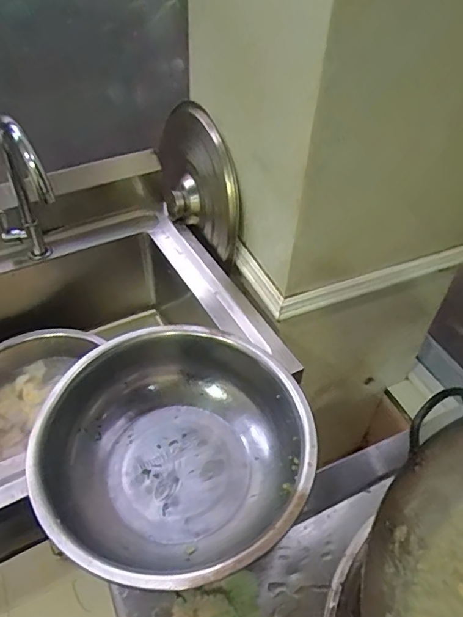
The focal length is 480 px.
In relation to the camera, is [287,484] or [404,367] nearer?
[287,484]

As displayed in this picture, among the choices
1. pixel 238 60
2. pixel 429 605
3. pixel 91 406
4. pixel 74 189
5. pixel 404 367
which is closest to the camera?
pixel 429 605

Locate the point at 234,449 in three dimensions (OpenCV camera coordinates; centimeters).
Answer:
(0.4, 20.1, 69.2)

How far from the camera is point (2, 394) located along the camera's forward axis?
1.050 m

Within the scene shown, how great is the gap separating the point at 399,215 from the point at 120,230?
616 mm

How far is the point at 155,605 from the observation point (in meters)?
0.555

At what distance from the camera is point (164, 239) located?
112.4 centimetres

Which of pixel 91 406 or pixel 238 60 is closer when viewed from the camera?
pixel 91 406

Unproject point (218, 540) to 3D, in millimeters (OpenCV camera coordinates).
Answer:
(-15, 285, 592)

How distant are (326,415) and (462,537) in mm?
804

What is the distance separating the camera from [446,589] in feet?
1.625

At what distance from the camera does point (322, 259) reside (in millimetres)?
899

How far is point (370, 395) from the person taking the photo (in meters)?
1.352

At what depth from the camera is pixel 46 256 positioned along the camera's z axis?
103.7 cm

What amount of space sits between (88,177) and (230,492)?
2.406ft

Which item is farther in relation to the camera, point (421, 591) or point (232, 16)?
point (232, 16)

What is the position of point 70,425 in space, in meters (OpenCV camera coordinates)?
(-0.223, 0.162, 0.671)

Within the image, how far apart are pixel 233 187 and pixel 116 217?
347 millimetres

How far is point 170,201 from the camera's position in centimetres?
116.6

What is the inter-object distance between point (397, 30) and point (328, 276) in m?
0.423

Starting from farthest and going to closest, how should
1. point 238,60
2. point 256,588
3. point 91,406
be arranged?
point 238,60, point 91,406, point 256,588

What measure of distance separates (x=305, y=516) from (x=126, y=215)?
77.6cm

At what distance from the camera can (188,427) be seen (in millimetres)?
716
